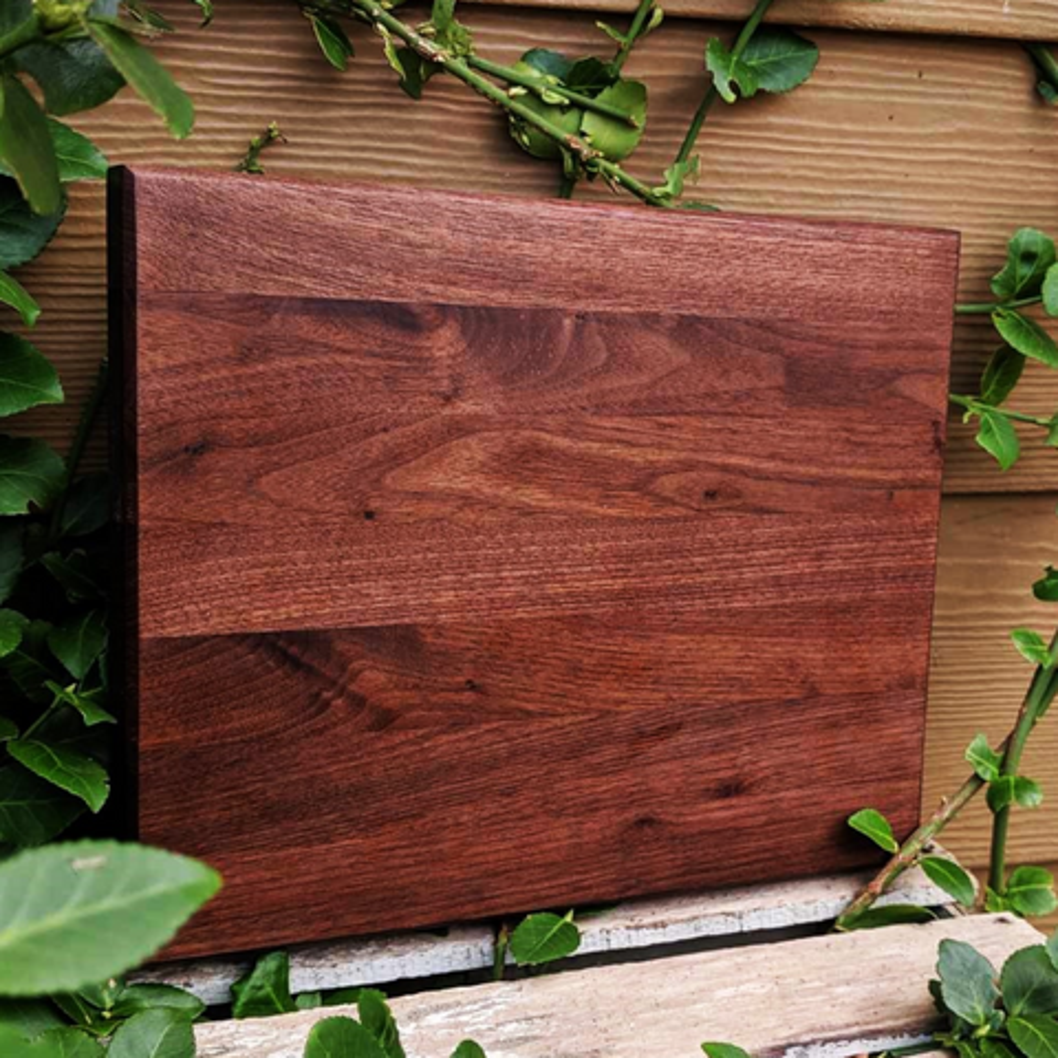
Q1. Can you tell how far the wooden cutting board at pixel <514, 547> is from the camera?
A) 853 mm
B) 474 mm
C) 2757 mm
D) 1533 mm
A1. A)

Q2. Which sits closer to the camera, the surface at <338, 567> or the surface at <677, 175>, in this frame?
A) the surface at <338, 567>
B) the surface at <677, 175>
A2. A)

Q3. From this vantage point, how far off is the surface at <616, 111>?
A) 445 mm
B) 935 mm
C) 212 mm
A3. B)

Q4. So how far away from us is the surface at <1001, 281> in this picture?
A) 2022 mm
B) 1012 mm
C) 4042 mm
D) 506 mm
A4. B)

